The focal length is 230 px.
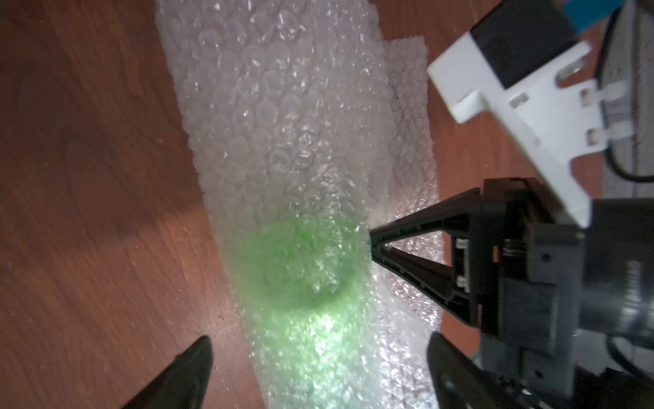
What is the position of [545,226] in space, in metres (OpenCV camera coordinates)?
(0.087, 0.006, 0.089)

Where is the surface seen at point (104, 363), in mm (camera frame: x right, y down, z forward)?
(-146, 97, 153)

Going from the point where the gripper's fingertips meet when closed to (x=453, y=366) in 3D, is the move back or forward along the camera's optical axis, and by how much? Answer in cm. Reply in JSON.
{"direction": "back", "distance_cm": 2.0}

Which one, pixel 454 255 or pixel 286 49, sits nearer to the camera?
pixel 286 49

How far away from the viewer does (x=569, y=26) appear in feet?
0.283

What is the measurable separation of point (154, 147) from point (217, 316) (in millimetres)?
120

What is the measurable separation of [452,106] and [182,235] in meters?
0.176

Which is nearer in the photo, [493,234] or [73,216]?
[493,234]

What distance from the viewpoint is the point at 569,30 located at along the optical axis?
3.40 inches

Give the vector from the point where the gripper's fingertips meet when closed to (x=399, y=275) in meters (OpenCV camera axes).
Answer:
(0.054, -0.006, 0.069)

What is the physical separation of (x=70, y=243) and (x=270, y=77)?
152mm

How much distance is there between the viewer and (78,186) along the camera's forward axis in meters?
0.136

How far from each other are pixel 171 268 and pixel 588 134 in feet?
0.753

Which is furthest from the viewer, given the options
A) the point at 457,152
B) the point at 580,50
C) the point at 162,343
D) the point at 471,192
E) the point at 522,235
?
the point at 457,152

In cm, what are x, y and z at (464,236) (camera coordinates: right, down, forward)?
(7.8, 1.4, 12.5)

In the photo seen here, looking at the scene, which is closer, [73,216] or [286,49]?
[286,49]

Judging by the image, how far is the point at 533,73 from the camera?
9.2cm

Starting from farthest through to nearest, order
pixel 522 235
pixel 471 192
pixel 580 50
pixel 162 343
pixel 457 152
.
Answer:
pixel 457 152, pixel 162 343, pixel 471 192, pixel 522 235, pixel 580 50

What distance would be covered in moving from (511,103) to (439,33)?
0.527ft

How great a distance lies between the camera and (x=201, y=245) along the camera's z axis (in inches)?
6.45

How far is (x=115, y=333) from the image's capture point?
0.153 meters

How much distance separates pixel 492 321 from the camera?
109 millimetres

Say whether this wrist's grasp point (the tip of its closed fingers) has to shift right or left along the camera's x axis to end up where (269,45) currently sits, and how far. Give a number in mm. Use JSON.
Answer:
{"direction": "left", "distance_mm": 26}

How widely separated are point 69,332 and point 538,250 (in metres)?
0.256

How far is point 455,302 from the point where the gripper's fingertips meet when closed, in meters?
0.086

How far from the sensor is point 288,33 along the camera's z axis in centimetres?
11.4

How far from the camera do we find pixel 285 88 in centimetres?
11.0
